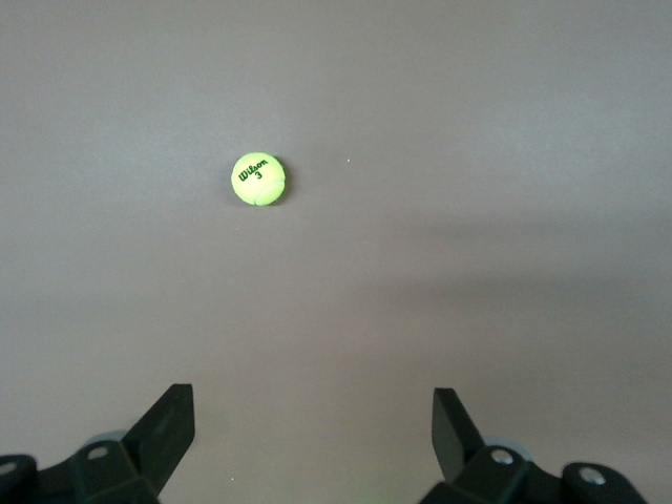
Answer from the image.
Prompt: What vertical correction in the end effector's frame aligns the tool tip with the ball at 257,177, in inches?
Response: For the arm to point straight at the ball at 257,177, its up/down shift in the tool frame is 5.1 in up.

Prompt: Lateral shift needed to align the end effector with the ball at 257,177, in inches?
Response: Roughly 3.6 in to the left for the ball at 257,177.

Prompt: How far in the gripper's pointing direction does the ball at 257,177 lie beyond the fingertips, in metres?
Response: Looks like 0.353 m.

